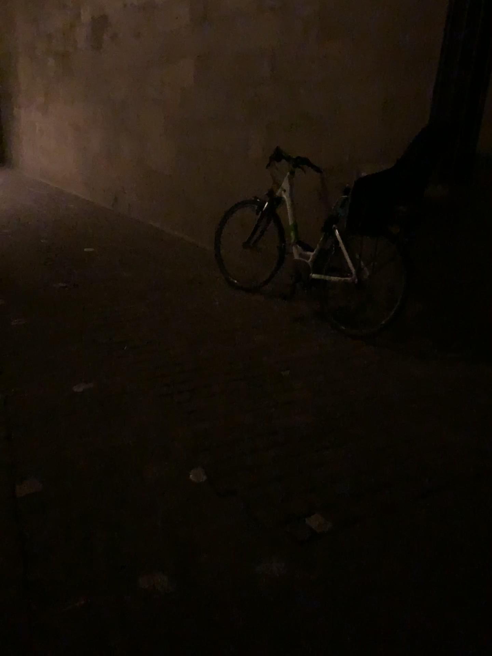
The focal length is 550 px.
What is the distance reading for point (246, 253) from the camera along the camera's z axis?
443cm

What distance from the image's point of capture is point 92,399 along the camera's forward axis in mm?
2674

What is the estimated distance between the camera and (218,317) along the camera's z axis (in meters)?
3.72

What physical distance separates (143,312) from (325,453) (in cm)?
192

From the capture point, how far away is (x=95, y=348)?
323 centimetres

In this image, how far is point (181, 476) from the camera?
2.13m

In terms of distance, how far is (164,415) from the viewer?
2557 millimetres

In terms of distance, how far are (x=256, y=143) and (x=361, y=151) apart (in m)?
1.21

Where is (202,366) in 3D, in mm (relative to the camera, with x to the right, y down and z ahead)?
(-238, 255, 3043)

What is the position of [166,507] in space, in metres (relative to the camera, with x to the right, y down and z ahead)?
(-0.28, 0.67, 1.96)

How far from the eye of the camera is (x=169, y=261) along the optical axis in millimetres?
4969

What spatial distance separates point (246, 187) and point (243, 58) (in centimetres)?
108

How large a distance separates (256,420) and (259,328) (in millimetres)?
1114

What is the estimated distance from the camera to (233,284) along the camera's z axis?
434 centimetres

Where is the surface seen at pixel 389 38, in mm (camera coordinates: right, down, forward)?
(925, -1808, 3492)

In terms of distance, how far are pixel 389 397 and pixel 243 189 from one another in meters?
2.81

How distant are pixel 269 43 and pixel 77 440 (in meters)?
3.58

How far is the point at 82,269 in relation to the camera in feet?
15.4
